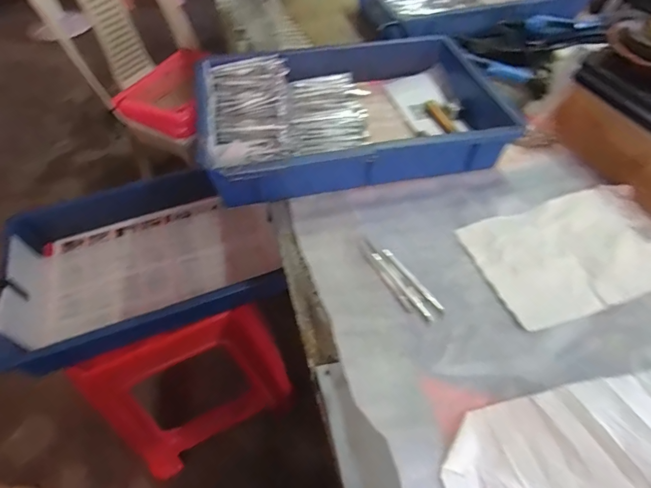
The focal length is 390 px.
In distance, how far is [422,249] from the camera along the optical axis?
490 mm

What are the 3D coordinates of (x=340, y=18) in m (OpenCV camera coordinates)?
(0.037, -0.556, 0.969)

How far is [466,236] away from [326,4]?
0.76 meters

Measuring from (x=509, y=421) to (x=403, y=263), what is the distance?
7.71 inches

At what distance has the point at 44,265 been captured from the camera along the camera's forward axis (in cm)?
67.7

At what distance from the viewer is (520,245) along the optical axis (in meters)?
0.49

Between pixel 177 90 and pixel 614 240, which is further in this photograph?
pixel 177 90

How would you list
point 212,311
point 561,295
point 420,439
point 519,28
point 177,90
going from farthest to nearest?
point 177,90 → point 519,28 → point 212,311 → point 561,295 → point 420,439

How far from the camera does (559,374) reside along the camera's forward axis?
0.39 m

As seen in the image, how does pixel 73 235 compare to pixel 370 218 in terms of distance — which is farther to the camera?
pixel 73 235

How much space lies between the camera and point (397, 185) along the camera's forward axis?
0.56 meters

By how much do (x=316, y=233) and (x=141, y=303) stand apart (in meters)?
0.33

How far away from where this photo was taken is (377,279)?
459 mm

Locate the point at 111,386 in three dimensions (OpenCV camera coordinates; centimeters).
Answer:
(-34.0, 22.7, 62.7)

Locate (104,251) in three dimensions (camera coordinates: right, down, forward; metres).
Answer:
(-0.395, 0.014, 0.706)

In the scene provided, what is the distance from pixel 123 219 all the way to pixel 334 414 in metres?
0.58

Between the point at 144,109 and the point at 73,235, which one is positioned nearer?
the point at 73,235

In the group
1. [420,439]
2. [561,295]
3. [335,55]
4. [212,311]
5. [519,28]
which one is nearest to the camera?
[420,439]

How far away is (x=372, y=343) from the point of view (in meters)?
0.40

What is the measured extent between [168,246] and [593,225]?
652 mm

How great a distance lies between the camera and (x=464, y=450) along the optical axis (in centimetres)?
33.3

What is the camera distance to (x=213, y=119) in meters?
0.56

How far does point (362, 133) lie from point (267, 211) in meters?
0.24
